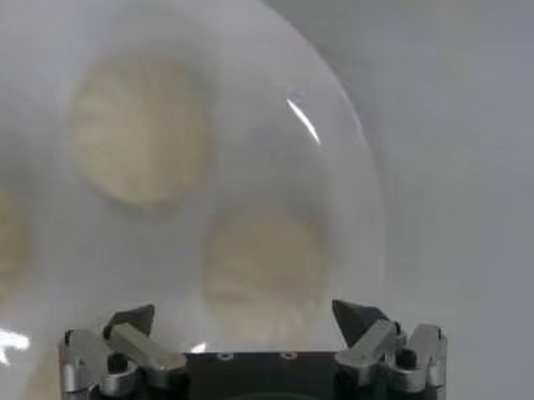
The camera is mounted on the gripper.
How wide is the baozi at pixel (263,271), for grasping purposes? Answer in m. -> 0.077
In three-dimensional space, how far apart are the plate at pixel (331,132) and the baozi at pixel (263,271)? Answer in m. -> 0.098
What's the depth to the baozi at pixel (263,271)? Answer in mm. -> 273
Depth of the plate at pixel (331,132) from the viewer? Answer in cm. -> 27.6
